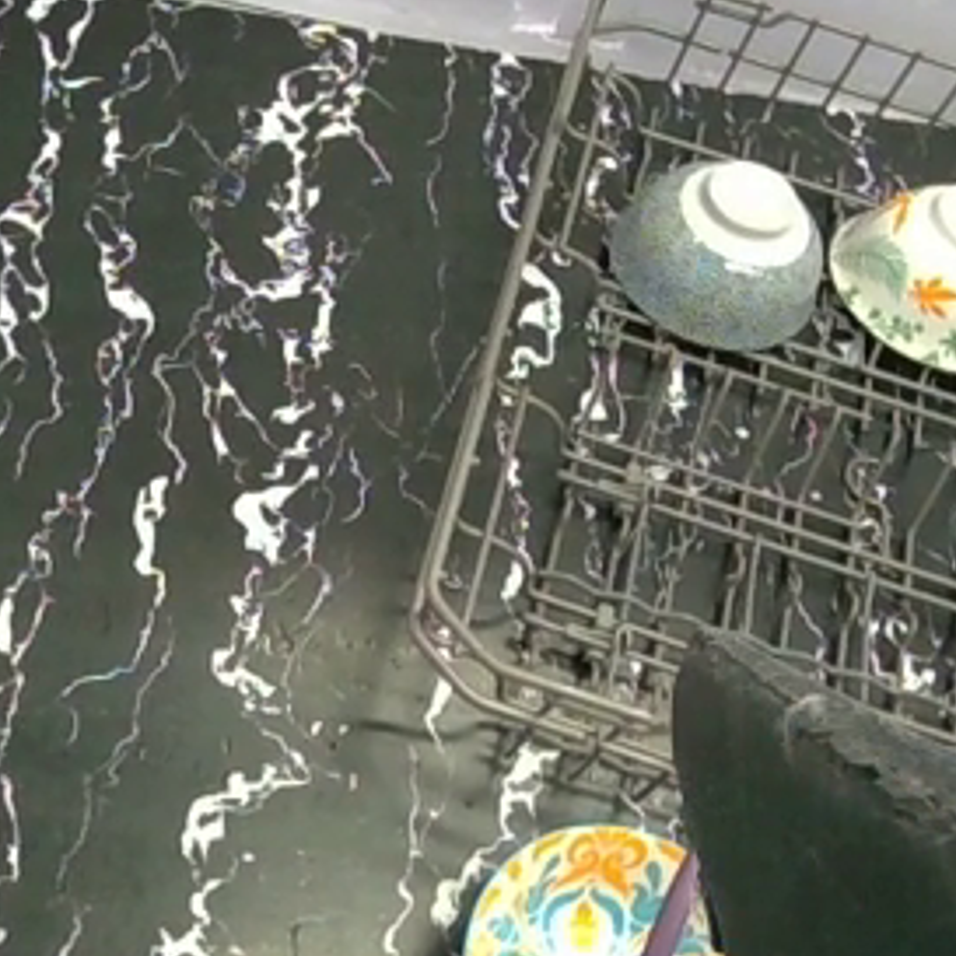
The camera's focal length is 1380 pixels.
Input: I want a half-size crop that excludes the speckled bowl located at (712,250). Which half do I discard, left or right?
Output: Right.
Input: Is it false that the speckled bowl located at (712,250) sits left of the photo's centre?
Output: Yes.
